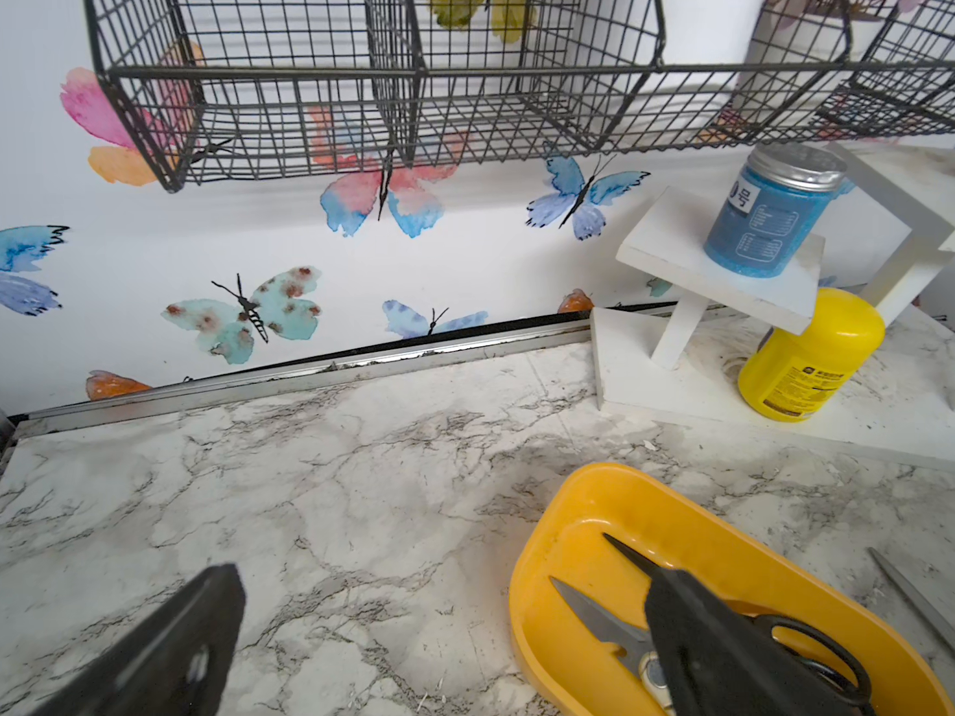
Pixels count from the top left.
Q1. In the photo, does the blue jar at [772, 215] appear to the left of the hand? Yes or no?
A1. No.

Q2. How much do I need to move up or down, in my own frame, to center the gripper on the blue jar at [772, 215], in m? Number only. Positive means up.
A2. 0.018

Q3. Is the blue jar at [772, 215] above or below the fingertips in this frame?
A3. Above.

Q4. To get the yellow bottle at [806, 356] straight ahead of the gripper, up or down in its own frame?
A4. down

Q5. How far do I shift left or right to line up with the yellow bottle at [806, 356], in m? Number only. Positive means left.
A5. -0.330

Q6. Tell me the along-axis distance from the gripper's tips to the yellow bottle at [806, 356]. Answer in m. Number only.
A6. 0.286

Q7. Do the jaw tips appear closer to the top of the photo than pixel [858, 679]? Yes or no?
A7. Yes.

